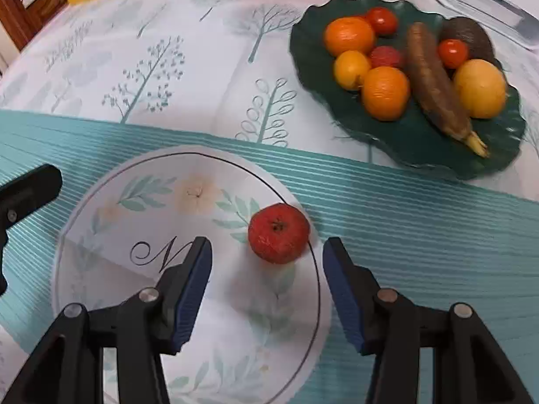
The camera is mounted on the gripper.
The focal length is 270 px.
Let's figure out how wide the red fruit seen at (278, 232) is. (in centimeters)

3.3 centimeters

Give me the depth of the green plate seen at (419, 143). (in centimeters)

17.2 centimeters

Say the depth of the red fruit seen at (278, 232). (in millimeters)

134 millimeters

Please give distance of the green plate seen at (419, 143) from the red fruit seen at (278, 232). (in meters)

0.122 meters

